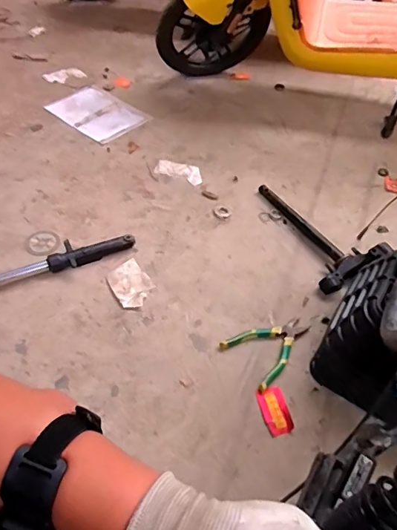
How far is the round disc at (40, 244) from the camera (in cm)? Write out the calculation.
Edges: (25, 243), (61, 243)
True size parallel to the image plane: about 9.2 cm
Size in pixels = 61 - 25 = 36 px
Focal length: about 440 px
Depth = focal length * true size / size in pixels = 440 * 9.2 / 36 = 112.4 cm
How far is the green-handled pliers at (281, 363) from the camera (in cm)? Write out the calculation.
Edges: (218, 349), (309, 326)
True size parallel to the image plane: about 19.8 cm
Size in pixels = sqrt((309 - 218)^2 + (349 - 326)^2) = 94 px
Depth = focal length * true size / size in pixels = 440 * 19.8 / 94 = 92.7 cm
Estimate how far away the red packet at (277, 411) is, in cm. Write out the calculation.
Edges: (268, 387), (285, 434)
True size parallel to the image plane: about 9.5 cm
Size in pixels = sqrt((285 - 268)^2 + (434 - 387)^2) = 50 px
Depth = focal length * true size / size in pixels = 440 * 9.5 / 50 = 83.6 cm
